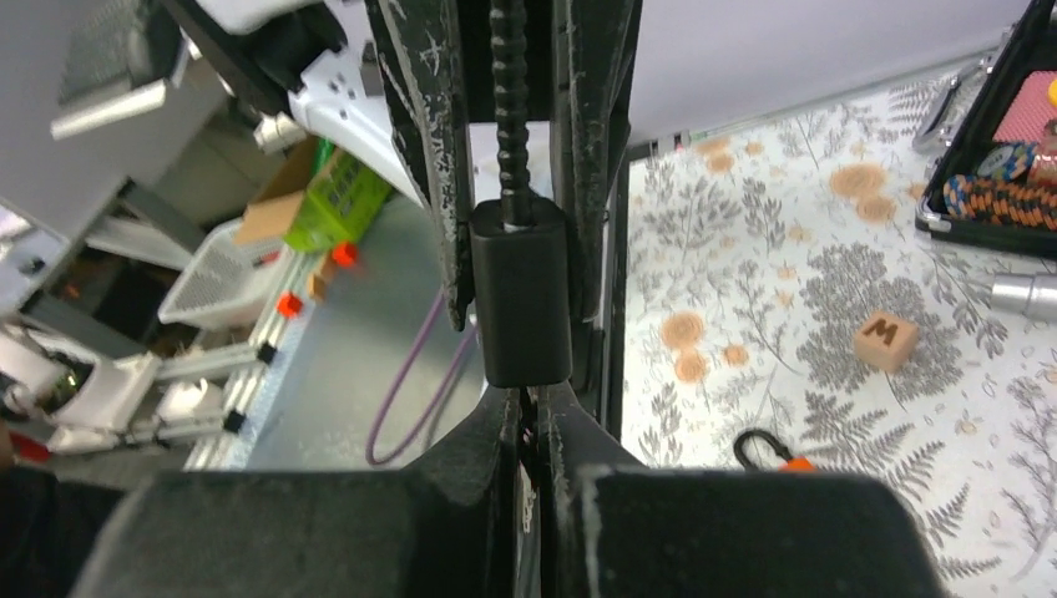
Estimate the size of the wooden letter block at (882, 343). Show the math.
Actual size ≈ 3.8 cm
Edges: (872, 364), (896, 316)
Size in pixels = sqrt((896 - 872)^2 + (364 - 316)^2) = 54 px
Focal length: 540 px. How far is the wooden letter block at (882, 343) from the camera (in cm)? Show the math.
Depth = focal length * actual size / size in pixels = 540 * 3.8 / 54 = 38.0 cm
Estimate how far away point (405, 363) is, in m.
0.634
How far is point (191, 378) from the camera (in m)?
0.830
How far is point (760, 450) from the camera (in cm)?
40.4
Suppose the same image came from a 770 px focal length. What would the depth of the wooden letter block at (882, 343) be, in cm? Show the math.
Depth = focal length * actual size / size in pixels = 770 * 3.8 / 54 = 54.2 cm
